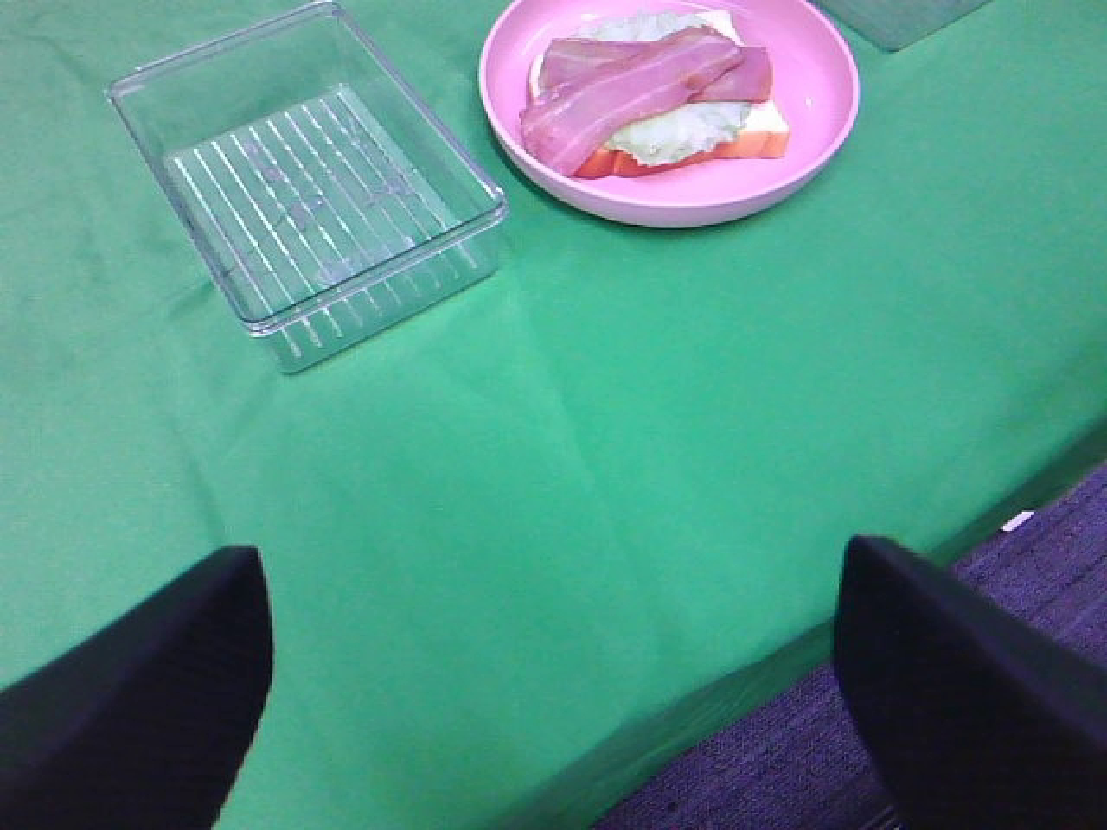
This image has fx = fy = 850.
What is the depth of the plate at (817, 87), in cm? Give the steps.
Physical size ≈ 19.9 cm
Edges: (486, 113), (855, 113)
Size in pixels = 855 - 486 = 369 px
Distance = focal length · physical size / size in pixels = 850 · 19.9 / 369 = 45.8 cm
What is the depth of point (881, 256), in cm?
44.8
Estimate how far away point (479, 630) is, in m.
0.347
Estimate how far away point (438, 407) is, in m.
0.400
